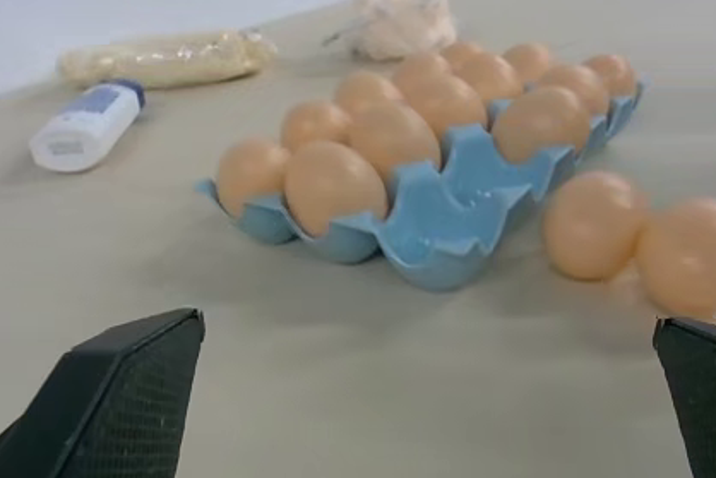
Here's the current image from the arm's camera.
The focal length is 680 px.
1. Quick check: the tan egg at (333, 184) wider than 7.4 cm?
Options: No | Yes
No
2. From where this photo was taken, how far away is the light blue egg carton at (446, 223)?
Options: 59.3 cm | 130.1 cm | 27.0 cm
27.0 cm
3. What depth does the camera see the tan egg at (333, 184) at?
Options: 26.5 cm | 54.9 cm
26.5 cm
